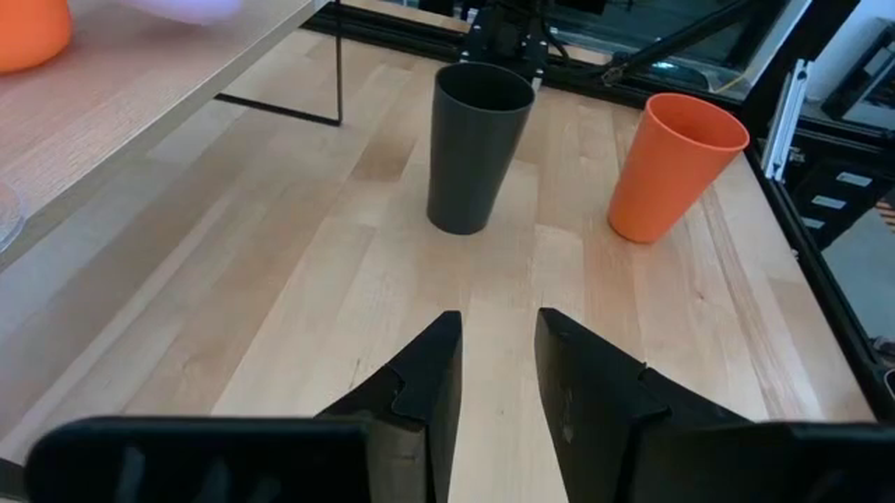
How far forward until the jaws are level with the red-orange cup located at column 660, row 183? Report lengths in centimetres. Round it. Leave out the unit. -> 29
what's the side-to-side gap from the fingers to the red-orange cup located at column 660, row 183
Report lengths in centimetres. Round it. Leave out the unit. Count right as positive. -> +17
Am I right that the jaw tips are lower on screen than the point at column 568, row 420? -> no
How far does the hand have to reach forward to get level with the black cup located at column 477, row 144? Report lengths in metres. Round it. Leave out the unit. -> 0.25
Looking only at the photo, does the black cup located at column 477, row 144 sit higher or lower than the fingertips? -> higher
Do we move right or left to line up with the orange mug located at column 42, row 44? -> left
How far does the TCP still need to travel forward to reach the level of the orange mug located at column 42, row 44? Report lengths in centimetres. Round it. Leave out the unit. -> 15
